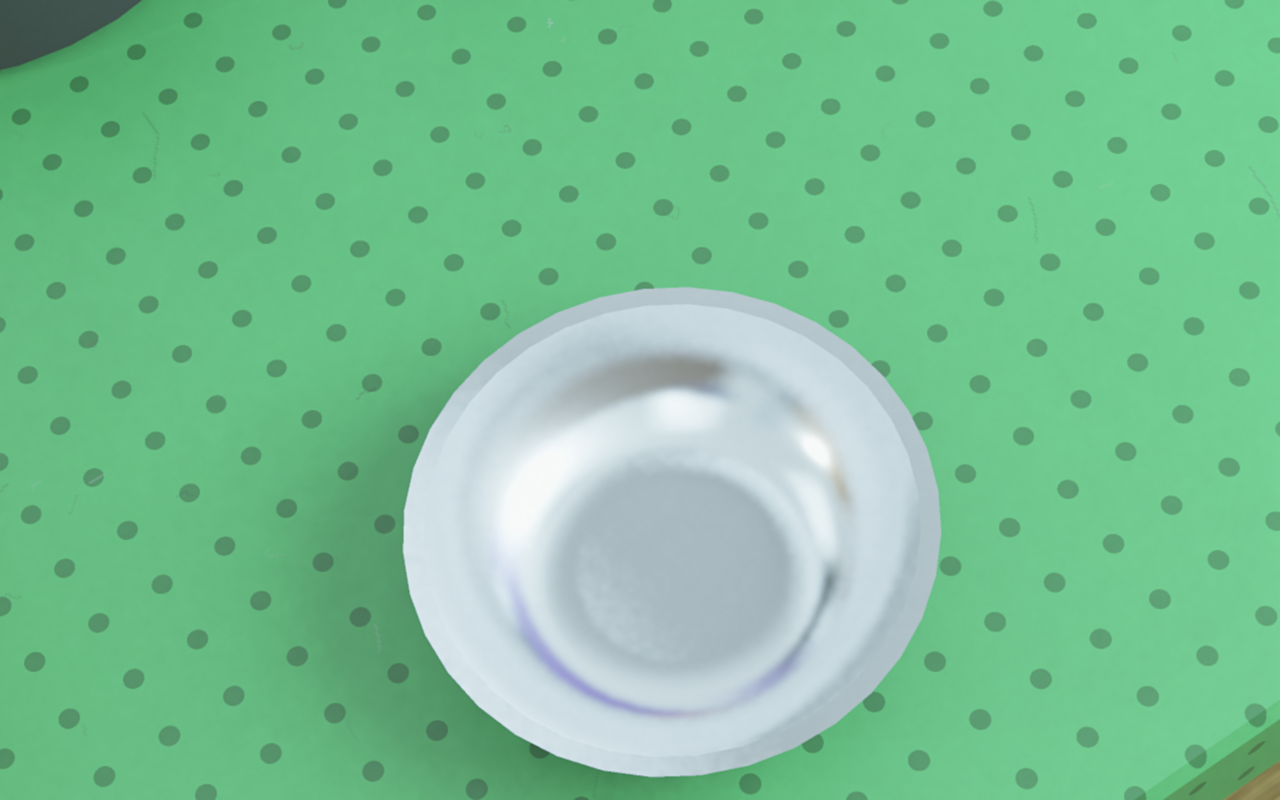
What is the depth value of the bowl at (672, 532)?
43.1 cm.
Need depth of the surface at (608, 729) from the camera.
41.0 cm.
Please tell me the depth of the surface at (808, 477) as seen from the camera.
43.2 cm.
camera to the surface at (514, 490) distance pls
43.1 cm.
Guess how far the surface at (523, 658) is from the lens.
41.8 cm.
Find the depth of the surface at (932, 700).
42.0 cm.
